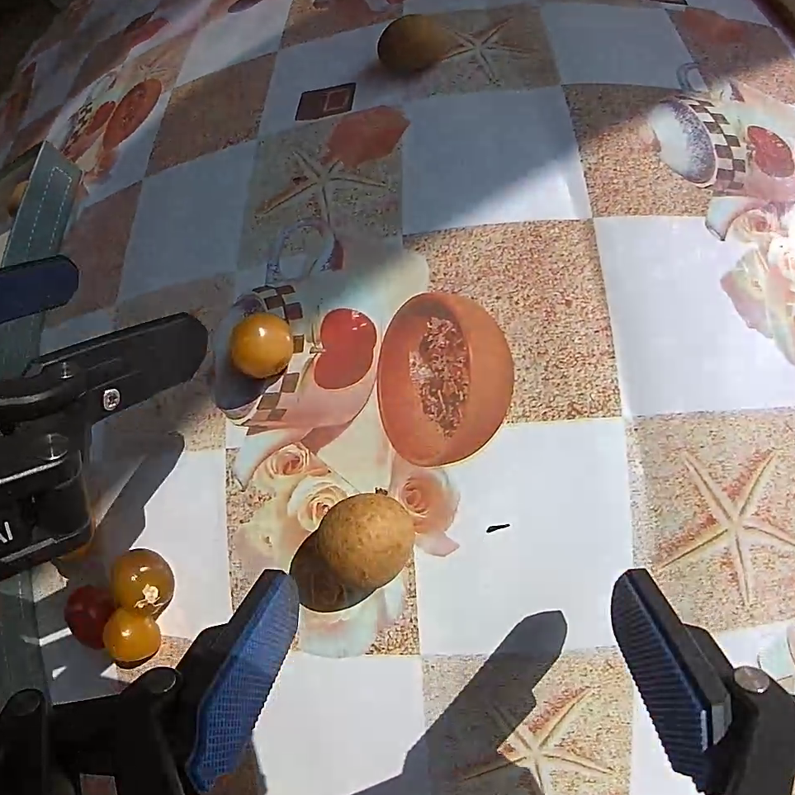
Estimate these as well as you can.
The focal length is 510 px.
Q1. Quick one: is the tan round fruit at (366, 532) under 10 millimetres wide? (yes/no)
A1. No.

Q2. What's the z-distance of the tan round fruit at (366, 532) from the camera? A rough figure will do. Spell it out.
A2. One hundred twenty-five millimetres.

